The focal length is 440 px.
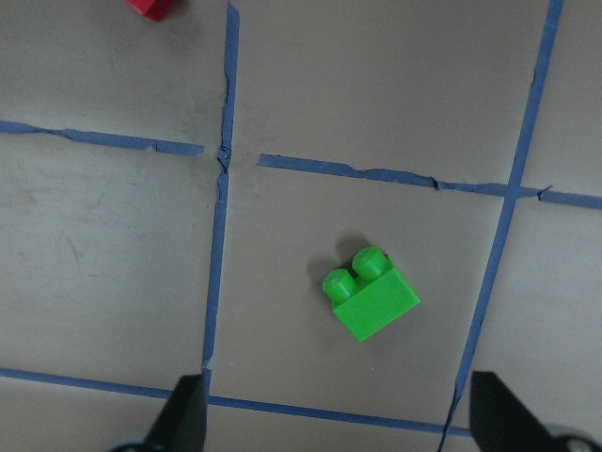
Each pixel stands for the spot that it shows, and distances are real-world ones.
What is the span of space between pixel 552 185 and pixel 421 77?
141 millimetres

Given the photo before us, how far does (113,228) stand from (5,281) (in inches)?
4.65

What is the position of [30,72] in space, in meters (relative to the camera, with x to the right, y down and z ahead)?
(-0.215, -0.122, 0.343)

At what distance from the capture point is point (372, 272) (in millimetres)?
353

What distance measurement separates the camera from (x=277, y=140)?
1.161 ft

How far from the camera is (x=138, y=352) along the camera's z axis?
16.30 inches

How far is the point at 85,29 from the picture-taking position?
333 mm

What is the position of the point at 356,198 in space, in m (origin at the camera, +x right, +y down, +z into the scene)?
(0.046, -0.025, 0.366)

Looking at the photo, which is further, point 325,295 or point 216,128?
point 325,295

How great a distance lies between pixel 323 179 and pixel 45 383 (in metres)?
0.338

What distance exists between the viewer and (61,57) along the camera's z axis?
1.113ft

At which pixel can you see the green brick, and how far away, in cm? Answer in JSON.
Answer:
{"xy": [370, 296], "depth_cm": 35.5}

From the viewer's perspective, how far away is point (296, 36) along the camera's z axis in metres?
0.331

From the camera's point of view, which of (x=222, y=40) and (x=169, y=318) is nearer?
(x=222, y=40)

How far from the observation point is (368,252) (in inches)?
14.13

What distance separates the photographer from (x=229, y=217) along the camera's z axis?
37.4 cm

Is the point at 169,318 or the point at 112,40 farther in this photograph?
the point at 169,318
